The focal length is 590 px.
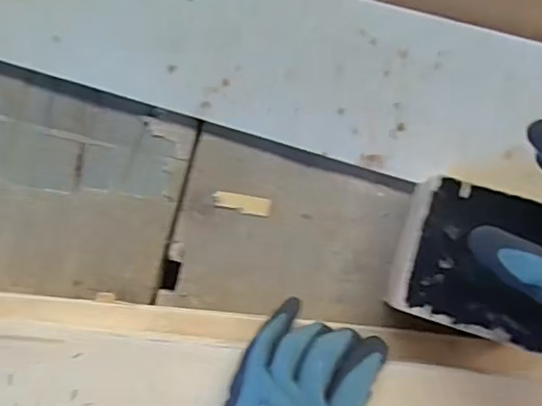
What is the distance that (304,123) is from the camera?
17.41 inches

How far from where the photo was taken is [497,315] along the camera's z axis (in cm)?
36.2

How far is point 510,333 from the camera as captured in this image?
1.186 feet

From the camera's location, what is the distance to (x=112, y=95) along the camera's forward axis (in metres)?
0.471

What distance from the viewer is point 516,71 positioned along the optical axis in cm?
40.3

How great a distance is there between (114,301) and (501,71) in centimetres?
32.5

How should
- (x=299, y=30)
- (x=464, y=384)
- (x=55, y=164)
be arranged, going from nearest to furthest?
(x=464, y=384) → (x=299, y=30) → (x=55, y=164)

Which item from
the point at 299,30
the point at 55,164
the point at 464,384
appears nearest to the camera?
the point at 464,384

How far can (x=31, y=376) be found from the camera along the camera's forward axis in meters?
0.395

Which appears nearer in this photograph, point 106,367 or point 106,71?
point 106,367

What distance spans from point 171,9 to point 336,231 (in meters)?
0.208

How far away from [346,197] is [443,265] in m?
0.105

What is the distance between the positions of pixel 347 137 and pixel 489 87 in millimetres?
103

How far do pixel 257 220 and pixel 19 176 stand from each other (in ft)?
0.659

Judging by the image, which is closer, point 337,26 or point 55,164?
point 337,26

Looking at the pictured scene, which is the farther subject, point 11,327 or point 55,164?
point 55,164

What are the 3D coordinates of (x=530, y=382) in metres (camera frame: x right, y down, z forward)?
(0.164, 0.114, 0.380)

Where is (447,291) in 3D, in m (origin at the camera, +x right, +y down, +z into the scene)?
(0.109, 0.055, 0.368)

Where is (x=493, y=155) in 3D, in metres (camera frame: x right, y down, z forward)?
(0.157, -0.034, 0.423)

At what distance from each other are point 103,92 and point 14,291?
0.176 m

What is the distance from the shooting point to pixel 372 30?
0.413 meters

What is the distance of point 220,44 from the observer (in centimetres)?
43.8

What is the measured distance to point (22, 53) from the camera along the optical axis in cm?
47.2
